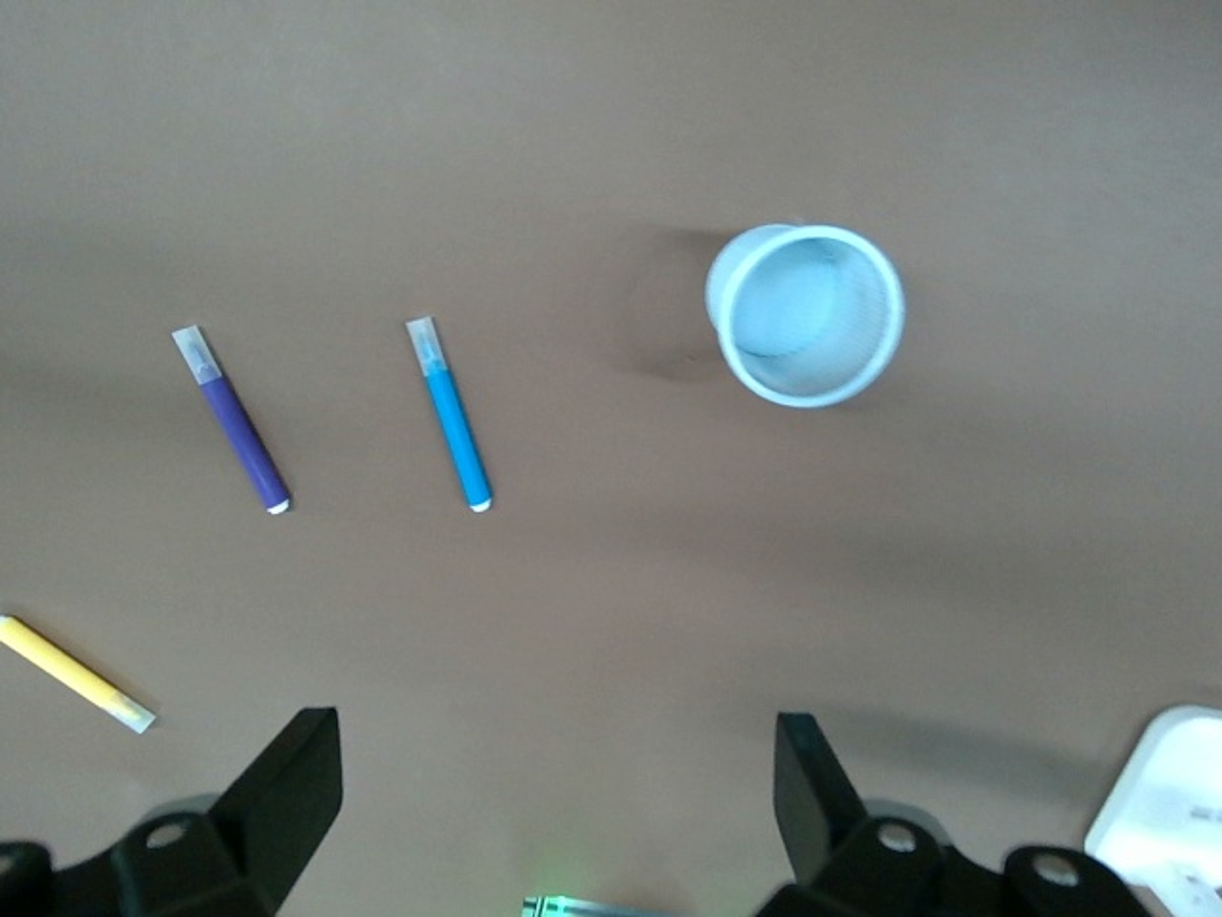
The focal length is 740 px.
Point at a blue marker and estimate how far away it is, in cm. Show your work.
Position in the image: (451, 415)
Edge pixels: (418, 320), (484, 511)
Span in the image = sqrt((484 - 418)**2 + (511 - 320)**2) = 202 px
Real span ~ 13.2 cm
Distance from the camera = focal length * real span / span in the image = 740 * 13.2 / 202 = 48.4 cm
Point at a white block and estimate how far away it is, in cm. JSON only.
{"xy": [1165, 812], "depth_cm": 57.6}
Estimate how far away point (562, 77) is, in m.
0.416
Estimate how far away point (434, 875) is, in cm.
63.0
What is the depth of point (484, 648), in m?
0.549
